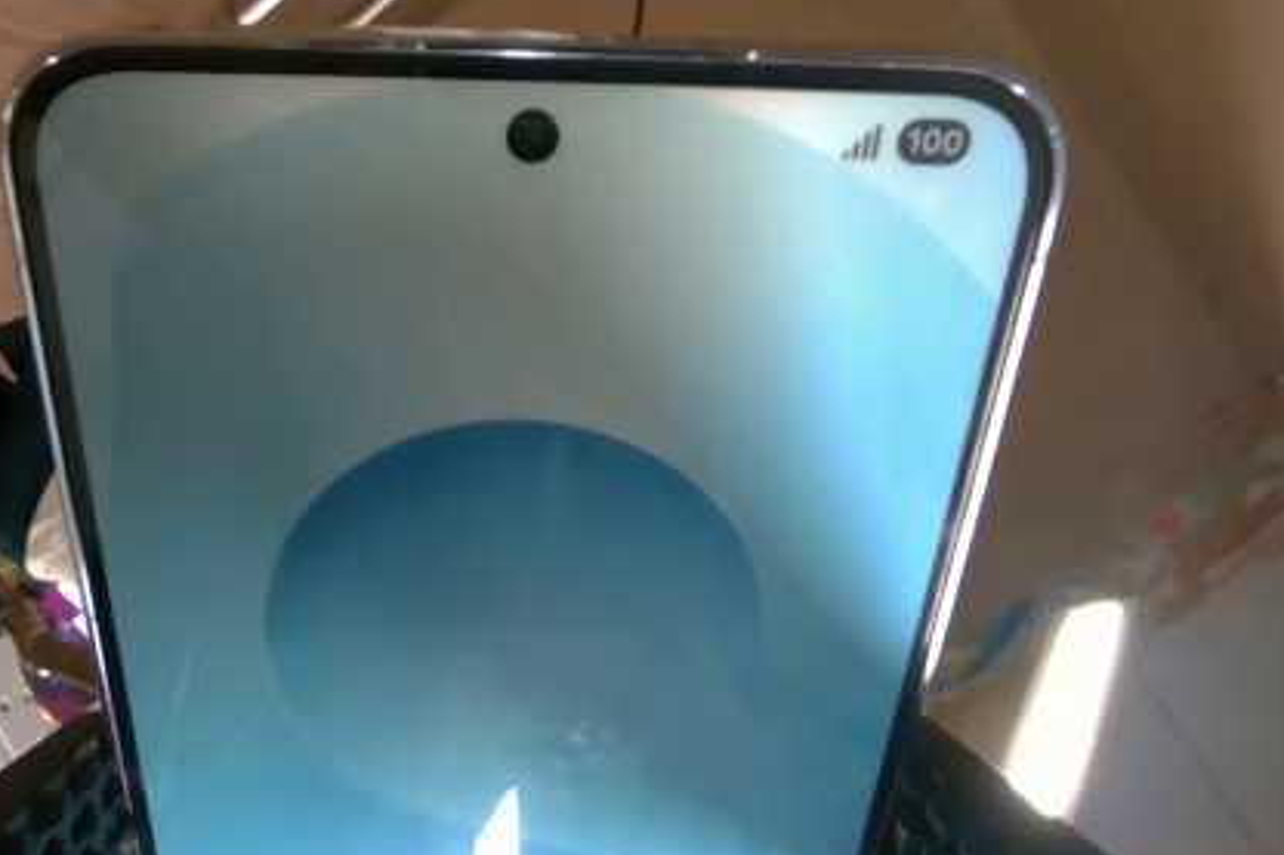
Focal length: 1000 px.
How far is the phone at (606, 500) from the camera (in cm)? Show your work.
Physical span ≈ 7.0 cm
Opposite edges: (69, 500), (976, 500)
Apparent span = 976 - 69 = 907 px
Depth = focal length * physical span / apparent span = 1000 * 7.0 / 907 = 7.7 cm
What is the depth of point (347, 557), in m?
0.078
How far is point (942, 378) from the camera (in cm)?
7.2
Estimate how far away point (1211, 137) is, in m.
0.748
